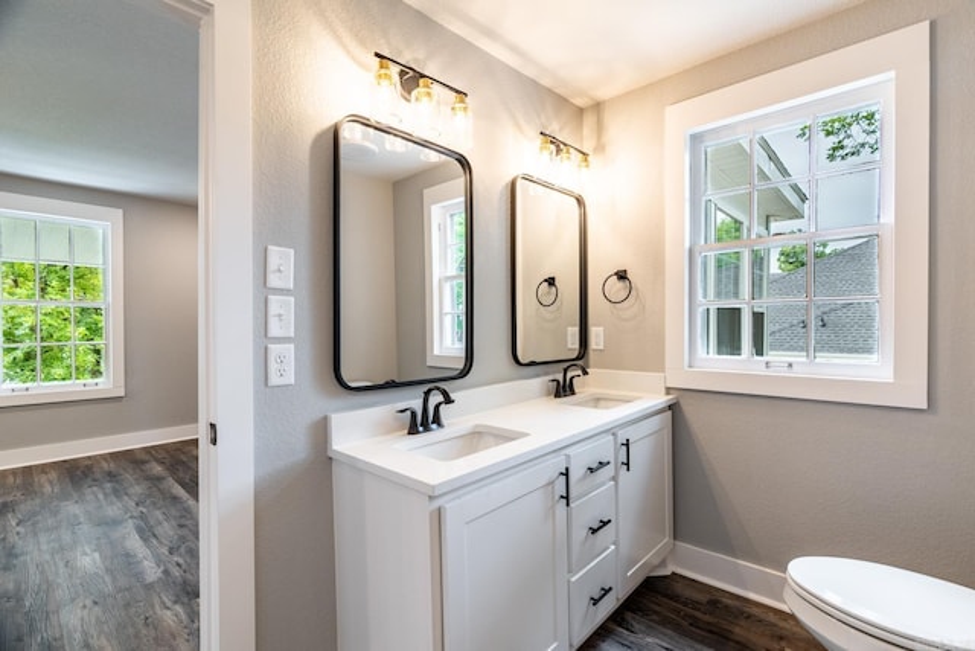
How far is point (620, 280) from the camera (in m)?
2.375
